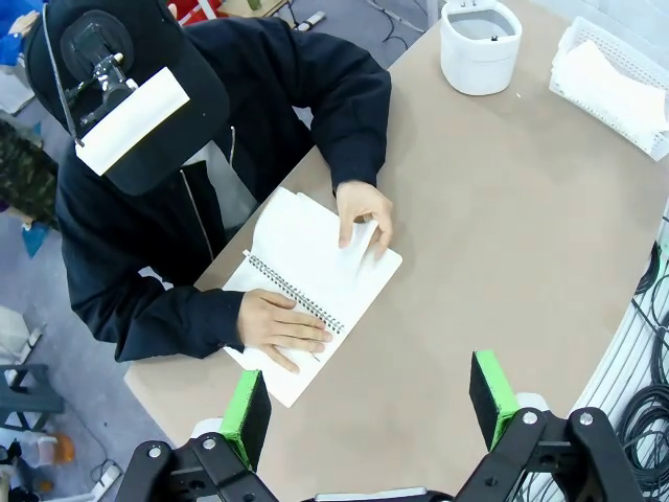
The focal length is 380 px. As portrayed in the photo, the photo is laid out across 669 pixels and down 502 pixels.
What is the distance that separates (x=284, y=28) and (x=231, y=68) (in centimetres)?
12.5

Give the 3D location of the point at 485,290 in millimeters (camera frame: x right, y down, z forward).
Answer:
(223, 50, 523)

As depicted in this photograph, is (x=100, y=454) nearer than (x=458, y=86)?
No

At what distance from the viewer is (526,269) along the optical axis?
520 mm

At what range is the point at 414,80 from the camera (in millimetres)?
653

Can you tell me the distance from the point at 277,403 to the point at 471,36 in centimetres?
71.8

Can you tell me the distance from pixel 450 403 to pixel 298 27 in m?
2.124

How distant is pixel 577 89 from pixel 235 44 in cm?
61.7

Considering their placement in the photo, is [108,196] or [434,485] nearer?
[434,485]

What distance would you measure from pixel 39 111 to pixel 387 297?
336.3 centimetres

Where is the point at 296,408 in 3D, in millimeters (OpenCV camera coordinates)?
(-55, 224, 523)

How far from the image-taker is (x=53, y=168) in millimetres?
1455

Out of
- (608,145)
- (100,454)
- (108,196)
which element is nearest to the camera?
(108,196)

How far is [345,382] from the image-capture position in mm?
522

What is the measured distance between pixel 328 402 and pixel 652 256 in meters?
0.700

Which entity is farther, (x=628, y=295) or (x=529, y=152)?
(x=529, y=152)

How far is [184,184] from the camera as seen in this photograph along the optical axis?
1.896 feet

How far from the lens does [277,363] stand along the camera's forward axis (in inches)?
21.51

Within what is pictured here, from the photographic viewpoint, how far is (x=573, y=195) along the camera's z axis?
53.7cm

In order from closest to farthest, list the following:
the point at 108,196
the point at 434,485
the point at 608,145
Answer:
the point at 434,485
the point at 108,196
the point at 608,145

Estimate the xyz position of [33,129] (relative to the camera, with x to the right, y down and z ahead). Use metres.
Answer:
(-2.391, -1.011, 2.212)

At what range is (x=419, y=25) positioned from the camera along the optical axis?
181.5 centimetres

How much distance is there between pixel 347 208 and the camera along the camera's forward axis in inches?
21.01
